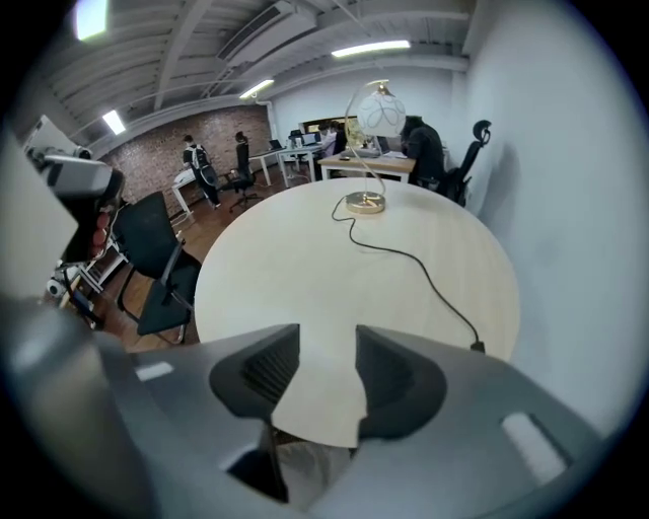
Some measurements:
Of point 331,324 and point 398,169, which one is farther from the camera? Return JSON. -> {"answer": "point 398,169"}
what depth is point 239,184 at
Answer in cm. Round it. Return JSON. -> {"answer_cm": 216}
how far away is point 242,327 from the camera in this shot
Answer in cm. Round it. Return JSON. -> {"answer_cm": 25}
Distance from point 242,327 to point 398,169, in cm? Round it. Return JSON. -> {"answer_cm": 122}
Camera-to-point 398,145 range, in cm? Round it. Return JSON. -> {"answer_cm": 136}
